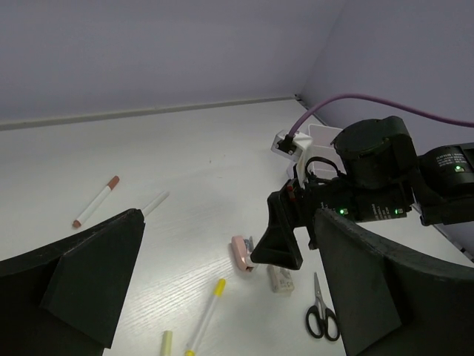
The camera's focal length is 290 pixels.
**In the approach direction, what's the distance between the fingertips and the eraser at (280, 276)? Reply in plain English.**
Around 10.4 centimeters forward.

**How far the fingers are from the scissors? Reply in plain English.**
approx 41.6 centimeters

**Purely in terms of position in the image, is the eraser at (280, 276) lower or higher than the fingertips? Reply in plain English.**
The eraser at (280, 276) is lower in the image.

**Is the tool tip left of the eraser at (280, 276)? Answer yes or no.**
Yes

